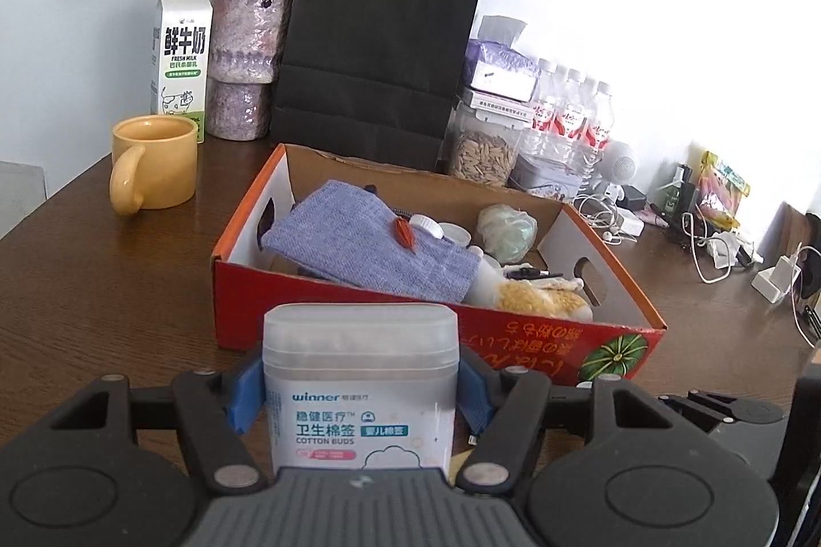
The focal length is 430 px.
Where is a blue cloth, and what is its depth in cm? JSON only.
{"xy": [366, 243], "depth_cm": 30.3}
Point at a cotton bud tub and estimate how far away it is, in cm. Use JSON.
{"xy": [360, 380], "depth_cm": 11.4}
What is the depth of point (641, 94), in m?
0.663
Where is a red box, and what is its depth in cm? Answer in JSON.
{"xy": [327, 291], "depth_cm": 24.0}
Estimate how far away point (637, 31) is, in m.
0.602
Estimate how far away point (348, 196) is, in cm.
33.7
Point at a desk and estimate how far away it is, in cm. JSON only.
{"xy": [52, 294], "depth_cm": 27.1}
